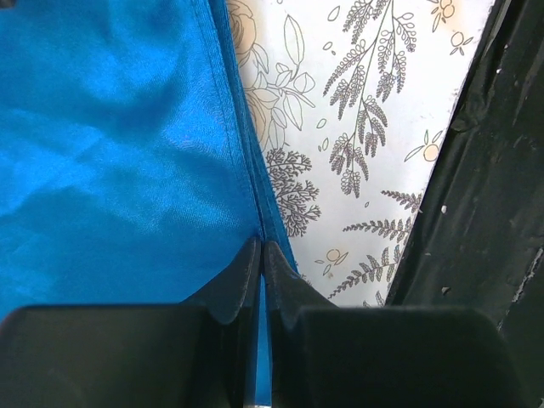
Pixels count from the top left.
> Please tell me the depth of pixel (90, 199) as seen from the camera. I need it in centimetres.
Around 16.9 cm.
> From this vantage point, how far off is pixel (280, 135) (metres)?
It's roughly 0.164 m from the lens.
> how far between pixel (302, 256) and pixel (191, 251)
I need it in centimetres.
6.0 cm or so.
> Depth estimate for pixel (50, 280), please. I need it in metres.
Its depth is about 0.186 m.
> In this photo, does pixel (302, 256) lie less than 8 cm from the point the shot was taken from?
no
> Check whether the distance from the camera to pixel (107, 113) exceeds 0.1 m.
yes
